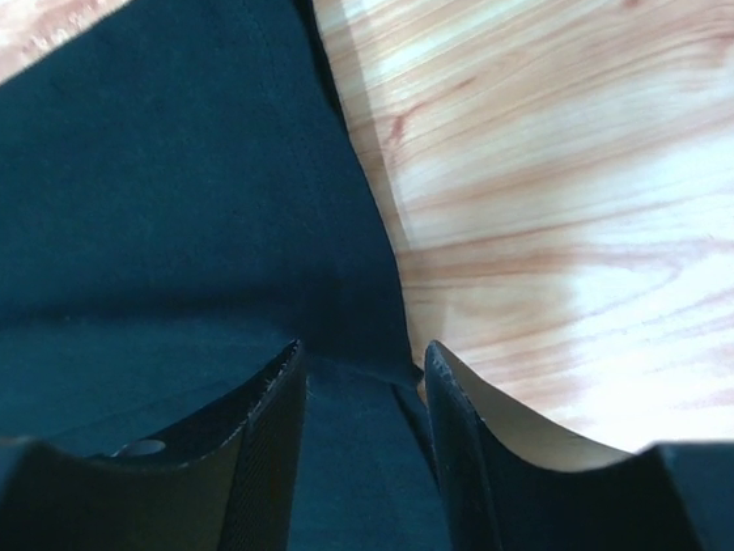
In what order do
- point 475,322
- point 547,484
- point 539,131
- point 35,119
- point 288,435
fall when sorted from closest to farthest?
point 547,484
point 288,435
point 539,131
point 475,322
point 35,119

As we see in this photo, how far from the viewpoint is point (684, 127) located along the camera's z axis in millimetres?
129

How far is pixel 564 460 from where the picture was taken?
66 mm

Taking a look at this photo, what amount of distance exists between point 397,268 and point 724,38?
10.3 cm

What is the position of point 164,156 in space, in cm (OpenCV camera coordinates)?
(-7.0, -4.1, 17.5)

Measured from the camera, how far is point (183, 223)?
7.10 inches

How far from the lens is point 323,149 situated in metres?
0.158

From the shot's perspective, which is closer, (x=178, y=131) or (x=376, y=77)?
(x=376, y=77)

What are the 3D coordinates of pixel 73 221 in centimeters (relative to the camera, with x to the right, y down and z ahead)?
(-11.3, -2.1, 19.4)

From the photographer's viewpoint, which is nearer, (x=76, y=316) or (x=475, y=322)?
(x=475, y=322)

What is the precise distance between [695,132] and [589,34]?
37mm

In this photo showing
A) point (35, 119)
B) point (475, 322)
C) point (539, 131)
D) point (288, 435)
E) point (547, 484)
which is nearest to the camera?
point (547, 484)

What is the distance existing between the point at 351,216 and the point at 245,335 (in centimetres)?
5.9

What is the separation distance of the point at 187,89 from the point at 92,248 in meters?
0.075

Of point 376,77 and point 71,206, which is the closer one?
point 376,77

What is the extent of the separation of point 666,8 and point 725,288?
0.074 metres

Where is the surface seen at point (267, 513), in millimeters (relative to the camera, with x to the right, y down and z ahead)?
(-18, 42, 89)

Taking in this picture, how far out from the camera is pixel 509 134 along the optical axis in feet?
0.469

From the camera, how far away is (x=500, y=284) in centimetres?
15.5

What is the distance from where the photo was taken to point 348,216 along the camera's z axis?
16.2 cm

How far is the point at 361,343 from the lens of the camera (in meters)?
0.169

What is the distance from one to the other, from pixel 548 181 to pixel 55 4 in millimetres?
176

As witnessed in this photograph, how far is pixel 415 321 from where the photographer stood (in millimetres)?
167
